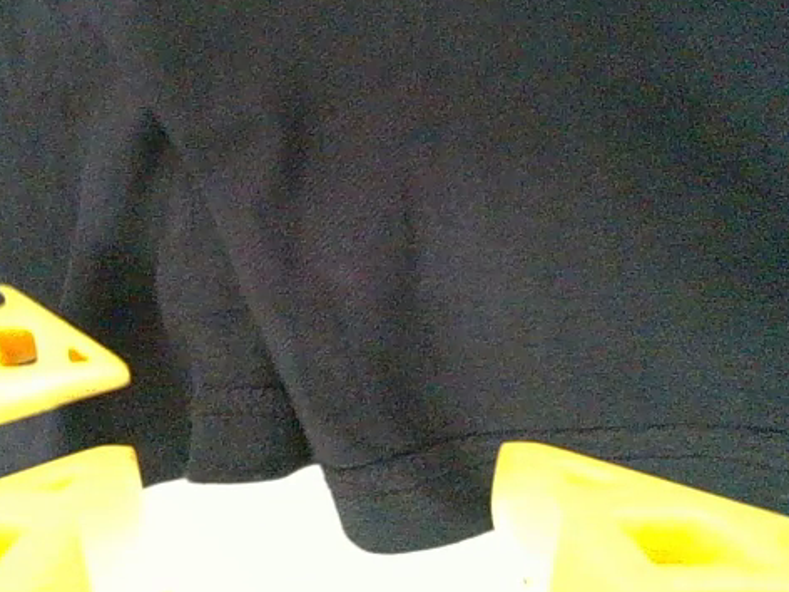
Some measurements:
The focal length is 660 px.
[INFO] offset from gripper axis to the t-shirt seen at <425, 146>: 25mm right and 25mm up
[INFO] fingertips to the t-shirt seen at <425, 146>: 80mm
